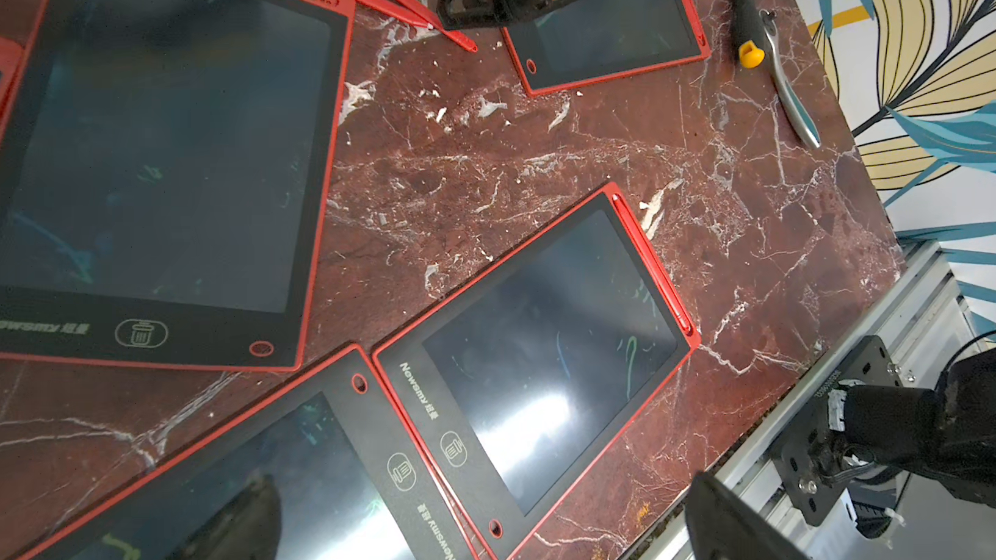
I want to know the distance between the gripper fingertips and the writing tablet at pixel <294, 523>.
Answer:
166 millimetres.
